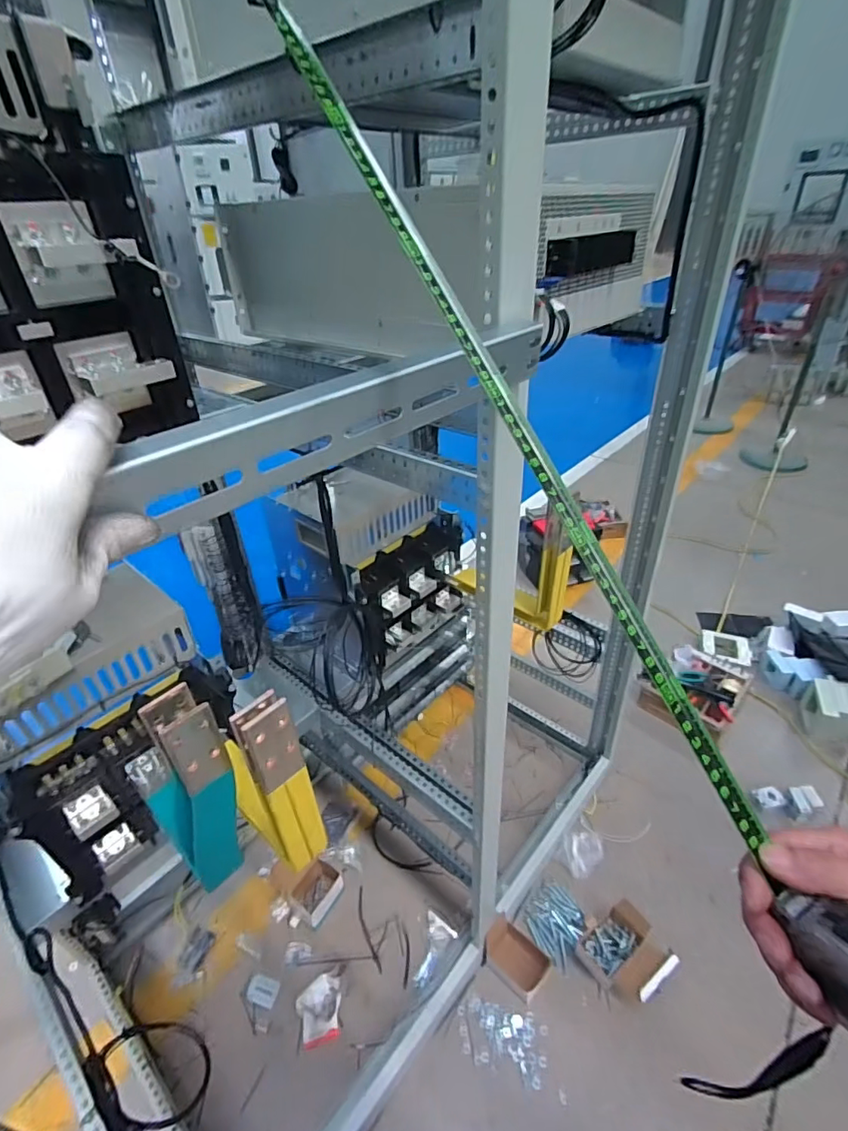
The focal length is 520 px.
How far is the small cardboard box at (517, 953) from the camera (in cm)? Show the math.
Edge pixels: (488, 931), (542, 983)
Actual size: about 18.6 cm
Size in the image = sqrt((542 - 488)^2 + (983 - 931)^2) = 75 px
Depth = focal length * actual size / size in the image = 520 * 18.6 / 75 = 129.0 cm
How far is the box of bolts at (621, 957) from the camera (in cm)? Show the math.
Edge pixels: (592, 921), (656, 992)
Actual size: about 23.5 cm
Size in the image = sqrt((656 - 592)^2 + (992 - 921)^2) = 96 px
Depth = focal length * actual size / size in the image = 520 * 23.5 / 96 = 127.3 cm
